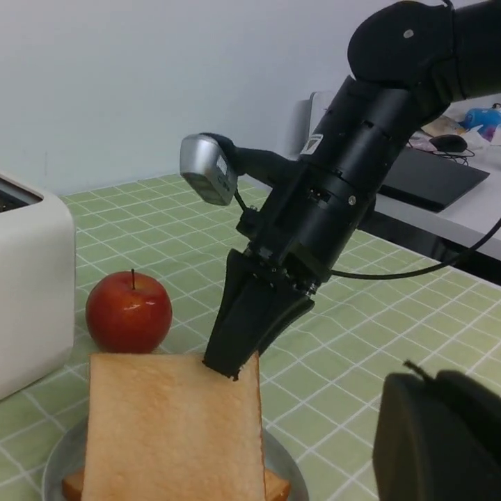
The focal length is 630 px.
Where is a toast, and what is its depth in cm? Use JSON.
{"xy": [175, 423], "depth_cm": 40.7}
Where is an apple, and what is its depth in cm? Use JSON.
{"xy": [129, 312], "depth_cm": 55.5}
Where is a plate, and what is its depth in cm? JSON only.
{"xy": [67, 456], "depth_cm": 45.6}
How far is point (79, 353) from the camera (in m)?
0.59
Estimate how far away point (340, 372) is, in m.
0.63
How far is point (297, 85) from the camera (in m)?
1.27
